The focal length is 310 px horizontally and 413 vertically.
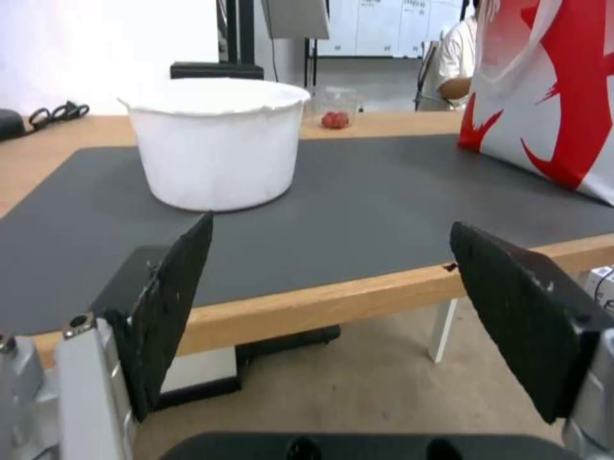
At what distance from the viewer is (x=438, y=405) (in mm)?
1118

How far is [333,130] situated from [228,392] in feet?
2.73

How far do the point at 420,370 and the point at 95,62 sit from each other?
1303 mm

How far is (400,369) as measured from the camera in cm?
125.0

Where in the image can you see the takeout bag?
[549,95]

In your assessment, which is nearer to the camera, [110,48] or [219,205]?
[219,205]

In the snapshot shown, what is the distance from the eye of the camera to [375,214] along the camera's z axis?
37.7cm

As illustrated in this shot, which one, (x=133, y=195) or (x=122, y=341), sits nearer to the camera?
(x=122, y=341)

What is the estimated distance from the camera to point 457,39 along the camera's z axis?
6.781ft

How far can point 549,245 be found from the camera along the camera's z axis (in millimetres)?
340

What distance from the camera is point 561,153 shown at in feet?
1.47

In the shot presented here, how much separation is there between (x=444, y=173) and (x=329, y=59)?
2779 mm

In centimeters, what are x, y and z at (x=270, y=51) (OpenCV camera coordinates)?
(-32.5, -121.7, 279.8)

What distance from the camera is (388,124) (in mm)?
772

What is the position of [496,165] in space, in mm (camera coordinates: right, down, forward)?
(338, -88, 547)

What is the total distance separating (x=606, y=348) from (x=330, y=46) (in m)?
3.08

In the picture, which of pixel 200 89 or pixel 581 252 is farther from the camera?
pixel 200 89

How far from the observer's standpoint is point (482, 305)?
0.11 metres
